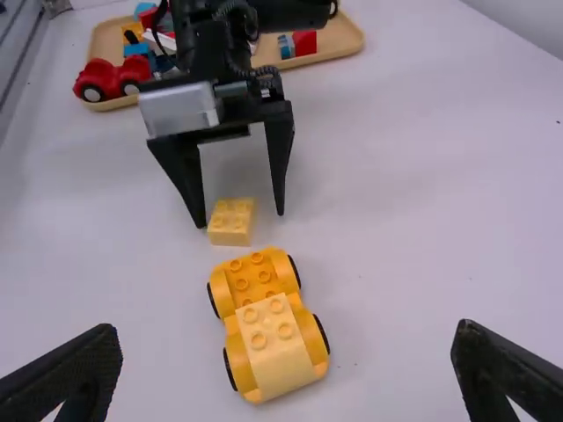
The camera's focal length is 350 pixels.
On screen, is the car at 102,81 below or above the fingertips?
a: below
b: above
b
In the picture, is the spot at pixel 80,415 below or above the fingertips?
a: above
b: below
b
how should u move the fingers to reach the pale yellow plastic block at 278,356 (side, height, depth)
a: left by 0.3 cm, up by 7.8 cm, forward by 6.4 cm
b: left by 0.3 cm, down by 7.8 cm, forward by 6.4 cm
b
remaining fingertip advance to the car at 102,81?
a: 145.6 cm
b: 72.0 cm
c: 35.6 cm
c
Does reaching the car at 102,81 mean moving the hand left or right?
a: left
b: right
a
